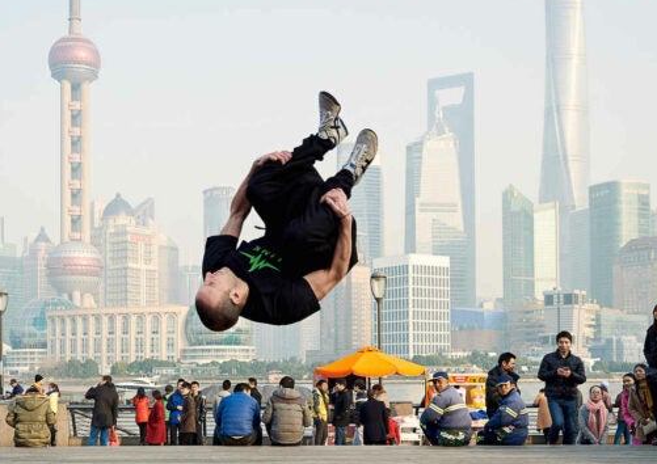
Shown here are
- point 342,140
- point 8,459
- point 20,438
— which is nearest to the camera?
point 342,140

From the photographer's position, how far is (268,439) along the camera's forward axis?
1833 cm

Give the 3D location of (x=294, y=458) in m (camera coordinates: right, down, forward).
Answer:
(-0.40, 2.67, 13.33)

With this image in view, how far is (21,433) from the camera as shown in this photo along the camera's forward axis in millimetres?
16320

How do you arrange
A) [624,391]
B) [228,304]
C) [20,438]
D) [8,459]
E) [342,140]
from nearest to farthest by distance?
1. [228,304]
2. [342,140]
3. [8,459]
4. [20,438]
5. [624,391]

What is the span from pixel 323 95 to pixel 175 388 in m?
14.8

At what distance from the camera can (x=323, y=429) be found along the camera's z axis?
73.7 feet

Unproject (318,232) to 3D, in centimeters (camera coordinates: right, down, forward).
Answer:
(-9, 1, 948)

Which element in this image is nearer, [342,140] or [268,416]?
[342,140]

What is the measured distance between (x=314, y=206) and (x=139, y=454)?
5.20 metres

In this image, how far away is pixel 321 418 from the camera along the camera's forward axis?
22.5 metres

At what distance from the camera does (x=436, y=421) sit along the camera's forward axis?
1513cm

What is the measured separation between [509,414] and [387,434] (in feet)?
16.2

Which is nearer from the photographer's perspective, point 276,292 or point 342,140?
point 276,292

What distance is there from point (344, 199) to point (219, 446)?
7.86 metres

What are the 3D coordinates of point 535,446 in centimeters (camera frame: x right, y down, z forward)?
(279, 289, 1540)

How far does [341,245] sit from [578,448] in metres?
6.32

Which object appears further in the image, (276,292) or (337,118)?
(337,118)

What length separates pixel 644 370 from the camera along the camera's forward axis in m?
16.6

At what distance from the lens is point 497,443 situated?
15.6 m

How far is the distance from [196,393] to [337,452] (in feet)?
28.7

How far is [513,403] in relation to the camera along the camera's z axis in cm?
1527

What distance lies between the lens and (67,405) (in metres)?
24.6
